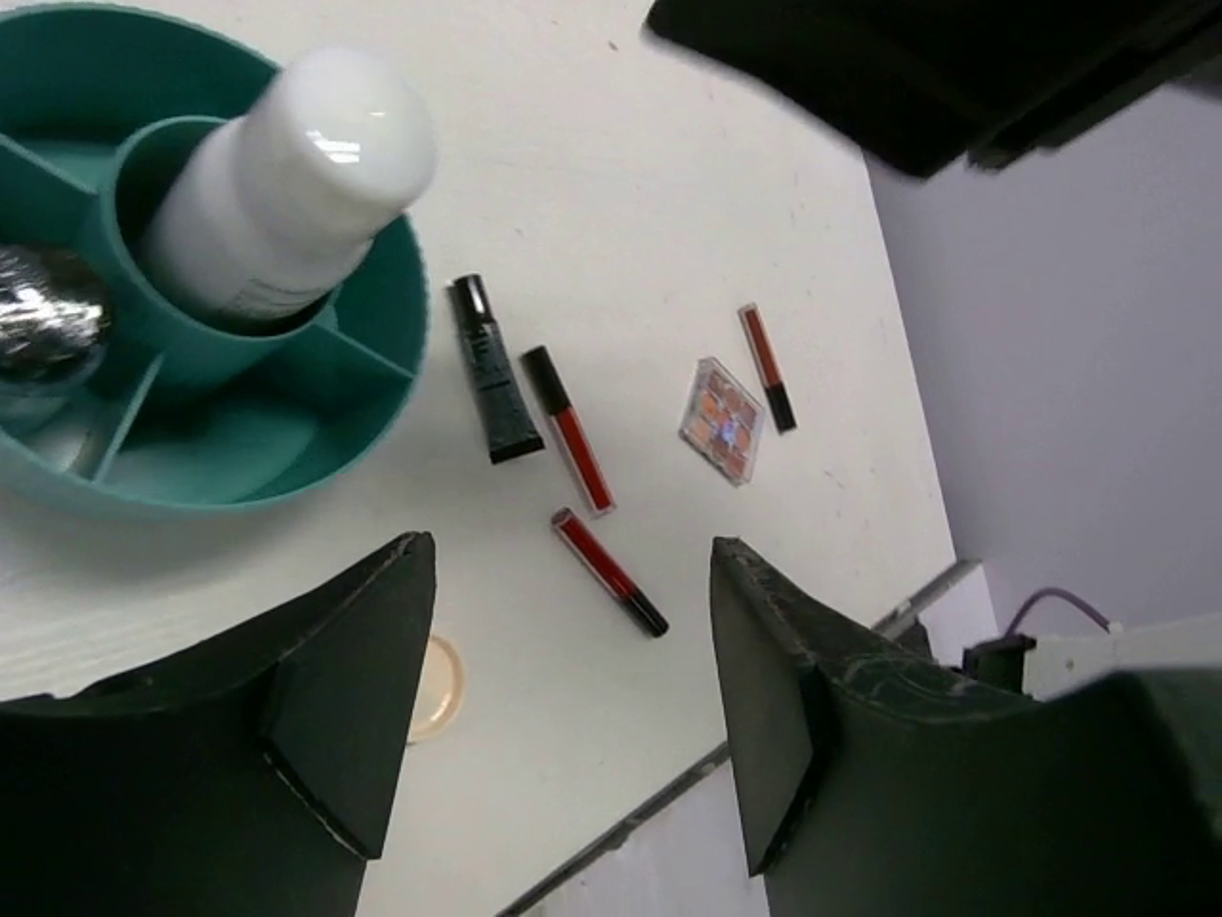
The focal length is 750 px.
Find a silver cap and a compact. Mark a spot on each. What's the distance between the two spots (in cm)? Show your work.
Silver cap: at (39, 329), depth ≈ 16.7 cm
Compact: at (436, 688), depth ≈ 34.2 cm
Gap in the image plane ≈ 14.3 cm
Depth gap = 34.2 - 16.7 = 17.5 cm
Distance = √(gap in the image plane² + depth gap²) = √(14.3² + 17.5²) = 22.6 cm
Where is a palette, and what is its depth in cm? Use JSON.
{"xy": [722, 419], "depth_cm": 53.9}
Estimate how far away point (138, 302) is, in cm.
18.6
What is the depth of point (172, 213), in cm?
18.1
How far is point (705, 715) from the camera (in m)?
0.487
